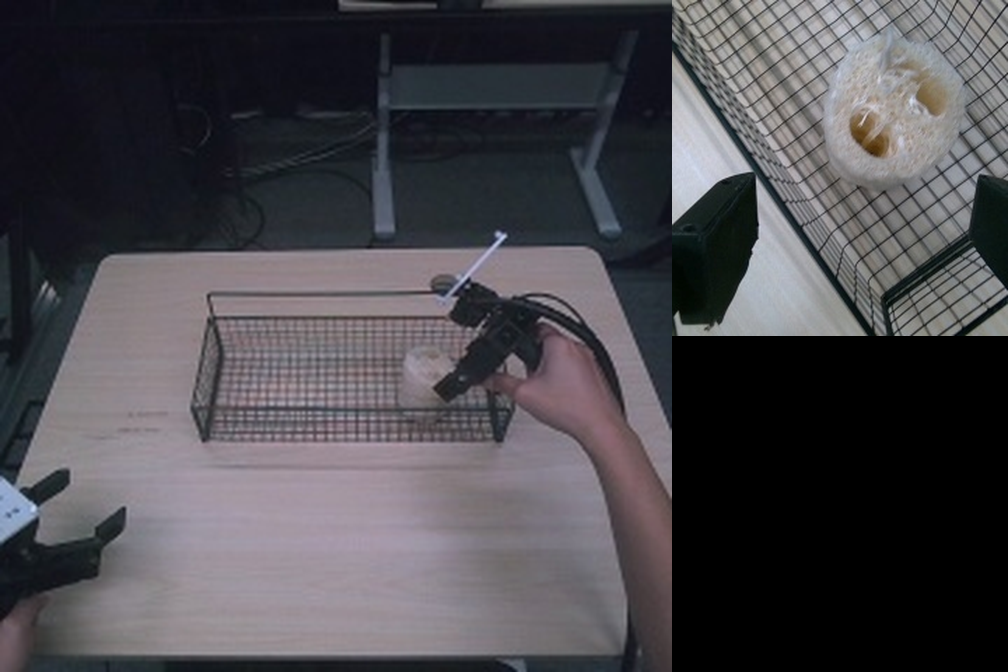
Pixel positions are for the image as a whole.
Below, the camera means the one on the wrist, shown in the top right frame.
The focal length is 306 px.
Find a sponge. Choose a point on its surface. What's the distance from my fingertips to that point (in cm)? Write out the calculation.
Where the fingertips would meet: pixel (857, 185), depth ≈ 11.2 cm
Sponge: pixel (895, 107), depth ≈ 12.9 cm
Forward = object depth − fingertip depth = 12.9 − 11.2 = 1.7 cm
Right of the fingertips ≈ 1.7 cm
Down from the fingertips ≈ -3.2 cm
Distance = √(forward² + right² + down²) = √(1.7² + 1.7² + (-3.2)²) = 4.0 cm
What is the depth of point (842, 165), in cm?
13.7
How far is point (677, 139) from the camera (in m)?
0.219
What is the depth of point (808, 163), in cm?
21.1
